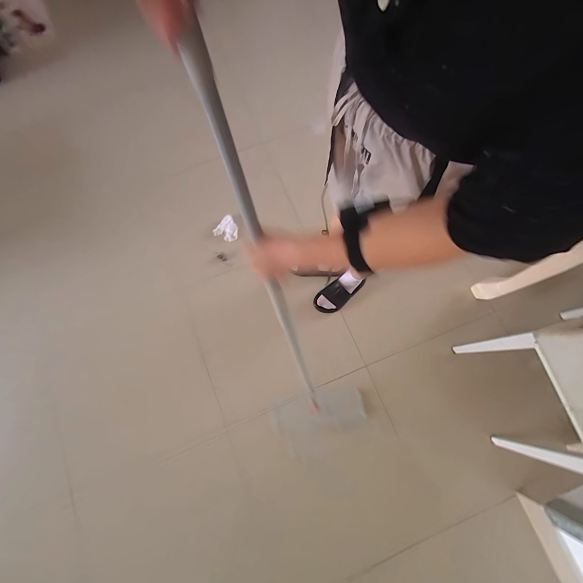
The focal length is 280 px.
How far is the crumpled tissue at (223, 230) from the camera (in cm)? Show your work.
Opposite edges: (228, 214), (228, 242)
True span ≈ 12.6 cm
Span in the image = 242 − 214 = 28 px
Distance from the camera = focal length × true span / span in the image = 280 × 12.6 / 28 = 126.0 cm
